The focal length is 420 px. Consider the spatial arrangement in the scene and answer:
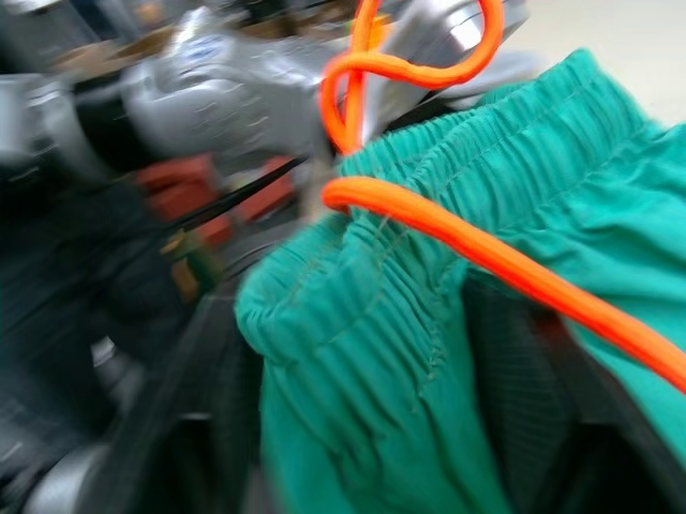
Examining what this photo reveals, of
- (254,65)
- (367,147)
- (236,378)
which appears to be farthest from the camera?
(254,65)

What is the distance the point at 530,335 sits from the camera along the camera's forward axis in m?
0.063

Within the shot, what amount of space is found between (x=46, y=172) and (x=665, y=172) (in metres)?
0.265

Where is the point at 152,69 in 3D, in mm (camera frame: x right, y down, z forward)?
(-96, -92, 210)

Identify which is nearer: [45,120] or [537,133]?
[537,133]

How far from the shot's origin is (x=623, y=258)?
0.088 m

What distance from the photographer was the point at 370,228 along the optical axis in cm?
7.2

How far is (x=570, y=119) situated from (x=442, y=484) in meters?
0.084

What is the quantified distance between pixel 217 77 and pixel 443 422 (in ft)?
0.621

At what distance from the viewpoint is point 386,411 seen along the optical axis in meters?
0.068

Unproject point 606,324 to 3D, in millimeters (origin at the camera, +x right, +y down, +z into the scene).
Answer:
(42, 12, 67)

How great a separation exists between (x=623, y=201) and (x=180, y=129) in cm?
19.4

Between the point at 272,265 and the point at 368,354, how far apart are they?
25 millimetres

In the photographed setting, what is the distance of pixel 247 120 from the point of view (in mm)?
211

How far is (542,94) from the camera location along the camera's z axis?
3.86 inches

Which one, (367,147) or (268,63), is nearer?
(367,147)

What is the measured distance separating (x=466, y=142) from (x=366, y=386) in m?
0.054

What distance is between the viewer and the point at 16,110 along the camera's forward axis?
8.08 inches

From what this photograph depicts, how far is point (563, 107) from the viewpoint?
9.8cm

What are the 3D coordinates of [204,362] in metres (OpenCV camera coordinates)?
(-0.020, 0.016, 0.061)

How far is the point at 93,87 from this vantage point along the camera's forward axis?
8.49 inches

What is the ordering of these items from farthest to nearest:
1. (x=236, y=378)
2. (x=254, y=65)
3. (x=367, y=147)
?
(x=254, y=65)
(x=367, y=147)
(x=236, y=378)
